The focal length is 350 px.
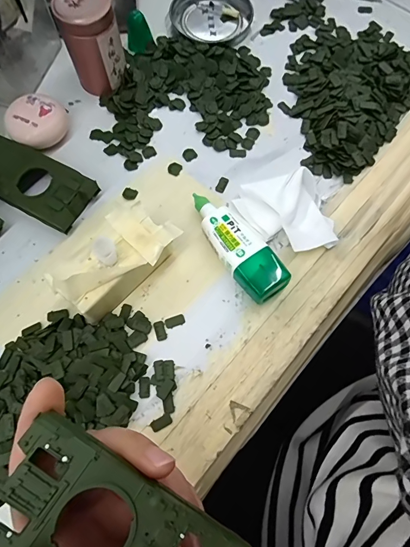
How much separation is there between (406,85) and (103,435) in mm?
378

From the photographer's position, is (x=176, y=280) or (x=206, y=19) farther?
(x=206, y=19)

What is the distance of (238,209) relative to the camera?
28.9cm

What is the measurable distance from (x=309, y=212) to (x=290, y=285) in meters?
0.062

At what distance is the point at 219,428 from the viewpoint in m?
0.232

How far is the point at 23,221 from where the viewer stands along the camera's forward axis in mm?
291

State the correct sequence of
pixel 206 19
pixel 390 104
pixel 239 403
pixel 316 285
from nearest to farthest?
pixel 239 403, pixel 316 285, pixel 390 104, pixel 206 19

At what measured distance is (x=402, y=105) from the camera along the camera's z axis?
12.73 inches

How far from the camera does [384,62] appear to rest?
334 millimetres

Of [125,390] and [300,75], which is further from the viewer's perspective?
[300,75]

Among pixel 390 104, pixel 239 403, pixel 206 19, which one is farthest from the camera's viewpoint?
pixel 206 19

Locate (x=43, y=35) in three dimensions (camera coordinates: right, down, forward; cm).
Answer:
(-15.1, -22.3, 35.8)

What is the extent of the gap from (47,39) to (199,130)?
175mm

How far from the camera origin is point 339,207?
288 mm

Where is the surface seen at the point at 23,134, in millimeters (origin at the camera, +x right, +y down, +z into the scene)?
(-146, -110, 300)

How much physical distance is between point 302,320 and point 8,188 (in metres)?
0.244

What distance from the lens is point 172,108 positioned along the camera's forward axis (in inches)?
13.06

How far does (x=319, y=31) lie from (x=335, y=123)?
126mm

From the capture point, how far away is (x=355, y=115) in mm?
308

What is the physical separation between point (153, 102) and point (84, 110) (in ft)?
0.206

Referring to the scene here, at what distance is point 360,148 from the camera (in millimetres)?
300

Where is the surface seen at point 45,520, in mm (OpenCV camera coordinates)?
(-56, 88, 121)

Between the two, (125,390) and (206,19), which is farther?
(206,19)
